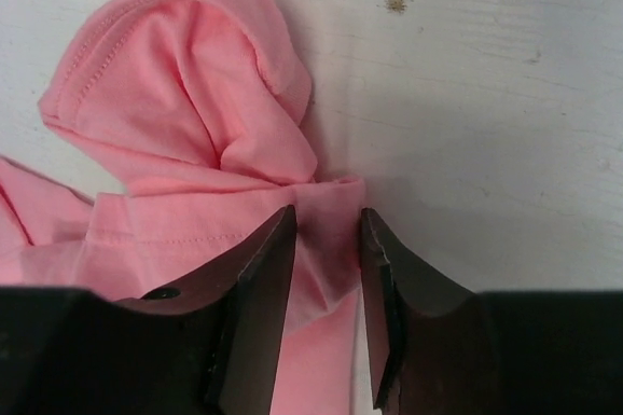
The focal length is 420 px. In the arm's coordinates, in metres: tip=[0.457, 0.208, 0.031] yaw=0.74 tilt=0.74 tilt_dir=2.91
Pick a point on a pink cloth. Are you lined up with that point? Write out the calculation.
Pink cloth: at (180, 85)
Where the gripper would land if lowered straight down: (327, 217)
Error right in the picture ≈ -0.052 m
Error up in the picture ≈ 0.044 m
Picture right, in the arm's axes = (cos(yaw), sin(yaw)) = (cos(0.74), sin(0.74)) = (0.738, 0.674)
Picture up, in the arm's axes = (-sin(yaw), cos(yaw)) = (-0.674, 0.738)
Move = error right × picture right + error up × picture up = -0.052 × (0.738, 0.674) + 0.044 × (-0.674, 0.738) = (-0.068, -0.003) m
Target = tip + move = (0.457, 0.208) + (-0.068, -0.003) = (0.389, 0.205) m
Distance to move = √((-0.068)² + (-0.003)²) = 0.068 m
Lined up (within 0.02 m)? 0.068 ≥ 0.02, so no
